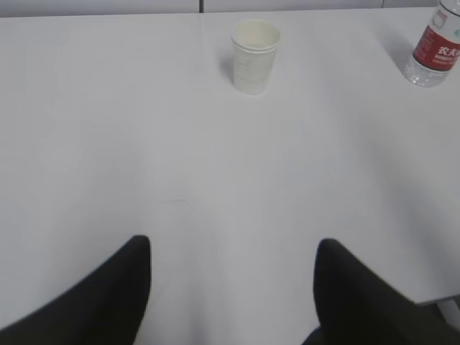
- the cup at (256, 37) overall length: 0.102 m
- the cup at (256, 37) width estimate: 0.054 m
- the cup at (256, 37) / the bottle at (436, 53) distance: 0.262 m
- the cup at (256, 37) camera depth: 0.516 m
